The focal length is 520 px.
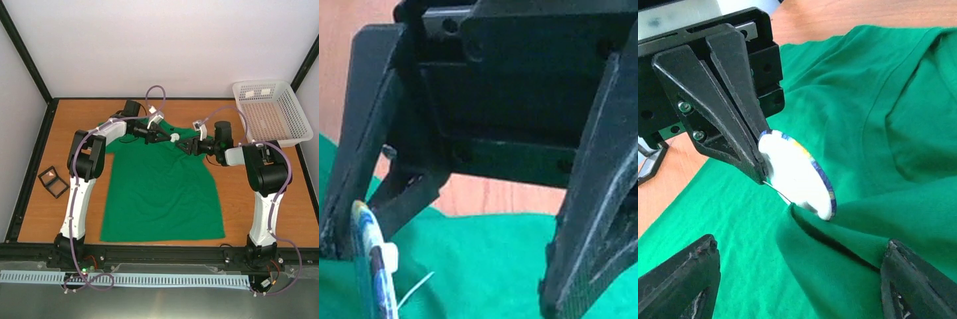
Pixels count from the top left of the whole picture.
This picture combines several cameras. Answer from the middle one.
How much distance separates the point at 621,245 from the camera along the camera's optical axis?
14.4 centimetres

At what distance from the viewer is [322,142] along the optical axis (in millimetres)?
251

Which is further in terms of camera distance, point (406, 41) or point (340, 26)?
point (340, 26)

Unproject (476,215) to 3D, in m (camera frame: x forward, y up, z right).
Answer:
(0.267, -0.029, -0.002)

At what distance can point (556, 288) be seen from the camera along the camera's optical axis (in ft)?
0.367

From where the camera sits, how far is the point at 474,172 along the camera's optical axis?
0.206 meters

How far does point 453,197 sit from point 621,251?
15.5cm

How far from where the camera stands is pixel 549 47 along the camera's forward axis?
0.514ft

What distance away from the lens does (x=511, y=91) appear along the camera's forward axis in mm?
173

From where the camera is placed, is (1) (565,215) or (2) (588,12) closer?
(1) (565,215)

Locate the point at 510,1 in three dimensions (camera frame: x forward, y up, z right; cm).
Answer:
(16.1, 4.7, 0.9)

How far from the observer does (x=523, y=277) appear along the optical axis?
265mm

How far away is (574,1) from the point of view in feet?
0.499

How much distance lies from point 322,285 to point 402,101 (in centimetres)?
7.4

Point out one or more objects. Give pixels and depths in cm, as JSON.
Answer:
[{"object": "small round brooch", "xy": [383, 293], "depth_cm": 8.4}]

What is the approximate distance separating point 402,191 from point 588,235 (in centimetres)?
7.9

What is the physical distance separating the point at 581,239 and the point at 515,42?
0.225ft

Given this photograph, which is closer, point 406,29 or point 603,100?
point 603,100
